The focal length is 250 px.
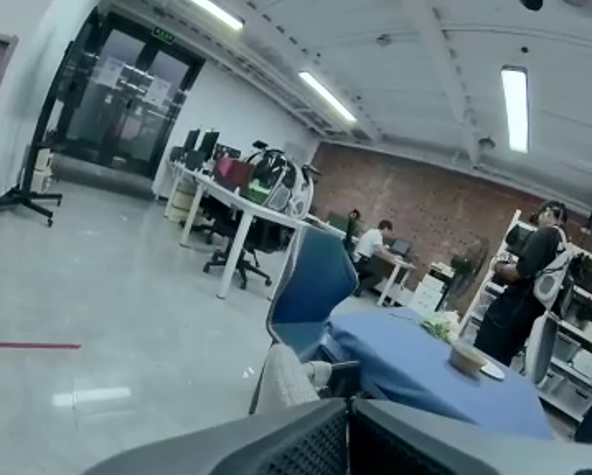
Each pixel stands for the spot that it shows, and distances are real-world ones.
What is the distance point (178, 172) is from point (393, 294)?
3881 millimetres

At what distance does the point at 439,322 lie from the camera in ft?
2.600

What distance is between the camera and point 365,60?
2904 mm

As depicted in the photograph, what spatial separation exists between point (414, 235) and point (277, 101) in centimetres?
385.1

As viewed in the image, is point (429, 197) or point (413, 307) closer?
point (413, 307)

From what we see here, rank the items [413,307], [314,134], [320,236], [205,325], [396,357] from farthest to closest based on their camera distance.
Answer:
[314,134] > [413,307] > [205,325] > [320,236] > [396,357]

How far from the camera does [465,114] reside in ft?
8.540

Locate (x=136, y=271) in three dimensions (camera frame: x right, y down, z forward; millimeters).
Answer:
(-1223, 220, 1802)

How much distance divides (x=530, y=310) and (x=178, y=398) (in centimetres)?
171.5

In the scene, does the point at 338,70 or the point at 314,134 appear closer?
the point at 338,70

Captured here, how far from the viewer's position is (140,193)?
428.2 centimetres

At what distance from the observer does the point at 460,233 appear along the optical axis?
3418mm

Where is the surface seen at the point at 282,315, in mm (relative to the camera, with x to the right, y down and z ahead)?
(-56, 296, 929)

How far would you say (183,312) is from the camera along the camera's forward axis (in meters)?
1.542

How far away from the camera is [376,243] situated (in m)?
3.599

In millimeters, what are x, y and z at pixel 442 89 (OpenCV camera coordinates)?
(1718, -1924, 2625)

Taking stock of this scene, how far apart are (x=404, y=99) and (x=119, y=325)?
160.81 inches

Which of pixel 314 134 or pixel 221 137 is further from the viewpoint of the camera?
pixel 314 134

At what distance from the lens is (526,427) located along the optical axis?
12.01 inches

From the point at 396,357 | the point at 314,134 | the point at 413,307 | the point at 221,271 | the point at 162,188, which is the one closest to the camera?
the point at 396,357

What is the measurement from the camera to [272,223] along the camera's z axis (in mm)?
2325

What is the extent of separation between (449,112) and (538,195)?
70.69 inches

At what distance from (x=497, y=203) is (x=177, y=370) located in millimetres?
4336
